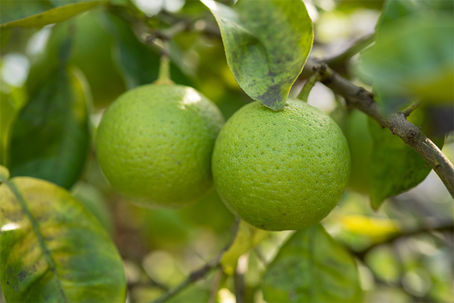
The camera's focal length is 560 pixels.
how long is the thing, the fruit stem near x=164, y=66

0.023 meters.

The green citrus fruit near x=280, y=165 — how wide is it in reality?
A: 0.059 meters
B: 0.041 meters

A: 0.059 meters

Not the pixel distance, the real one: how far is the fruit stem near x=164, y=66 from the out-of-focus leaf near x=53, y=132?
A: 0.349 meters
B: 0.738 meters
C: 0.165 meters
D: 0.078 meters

D: 0.078 meters

